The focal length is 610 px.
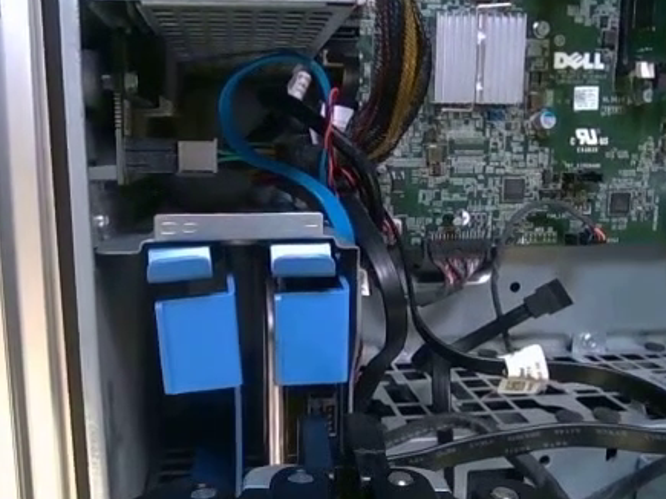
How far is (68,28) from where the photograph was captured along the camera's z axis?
129 mm

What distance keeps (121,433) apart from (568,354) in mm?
244

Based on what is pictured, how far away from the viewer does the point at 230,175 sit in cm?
21.7

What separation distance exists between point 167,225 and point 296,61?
81mm

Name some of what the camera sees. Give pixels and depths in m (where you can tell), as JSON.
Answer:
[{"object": "white connector", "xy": [521, 368]}, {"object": "perforated cage", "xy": [596, 391]}, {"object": "disk", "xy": [310, 326], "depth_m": 0.163}, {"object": "free plug", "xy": [538, 300], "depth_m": 0.291}, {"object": "grey metal cage", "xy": [242, 228], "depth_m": 0.156}]

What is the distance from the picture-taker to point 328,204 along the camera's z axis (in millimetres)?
204

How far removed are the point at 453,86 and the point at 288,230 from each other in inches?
6.48

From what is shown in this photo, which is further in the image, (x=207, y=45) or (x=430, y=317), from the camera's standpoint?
(x=430, y=317)

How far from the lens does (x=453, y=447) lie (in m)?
0.183

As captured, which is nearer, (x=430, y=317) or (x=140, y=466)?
(x=140, y=466)

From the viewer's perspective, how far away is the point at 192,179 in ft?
0.681

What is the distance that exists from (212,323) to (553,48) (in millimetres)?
231

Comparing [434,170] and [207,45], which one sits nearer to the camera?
[207,45]

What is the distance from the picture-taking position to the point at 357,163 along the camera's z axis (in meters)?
0.217

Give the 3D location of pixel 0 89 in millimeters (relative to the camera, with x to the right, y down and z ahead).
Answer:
(-162, -78, 282)

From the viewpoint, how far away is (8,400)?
30.4 centimetres

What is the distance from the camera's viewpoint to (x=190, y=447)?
0.264 metres

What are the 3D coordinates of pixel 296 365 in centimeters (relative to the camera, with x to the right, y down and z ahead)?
(-1.0, 3.1, 16.4)
